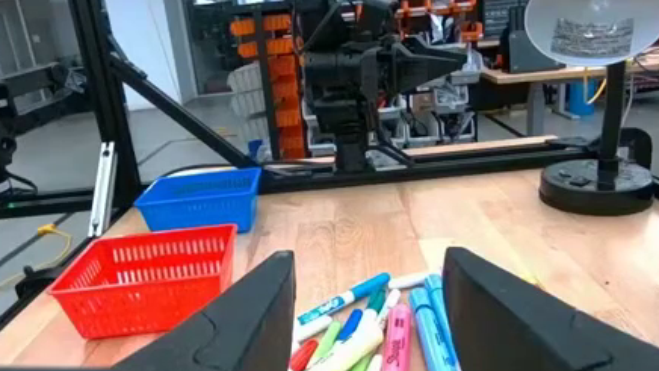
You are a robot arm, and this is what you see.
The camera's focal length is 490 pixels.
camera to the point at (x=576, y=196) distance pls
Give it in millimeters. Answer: 577 mm.
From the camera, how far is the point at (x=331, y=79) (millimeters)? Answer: 650 mm.
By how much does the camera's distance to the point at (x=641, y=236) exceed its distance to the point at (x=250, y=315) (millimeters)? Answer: 437 mm.
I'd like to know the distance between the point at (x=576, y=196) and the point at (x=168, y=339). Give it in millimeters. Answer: 600 mm.
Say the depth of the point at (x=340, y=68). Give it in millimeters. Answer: 636 mm.
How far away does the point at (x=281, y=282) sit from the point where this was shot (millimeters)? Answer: 86 mm.
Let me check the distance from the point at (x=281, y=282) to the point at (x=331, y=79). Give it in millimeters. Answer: 586 mm.
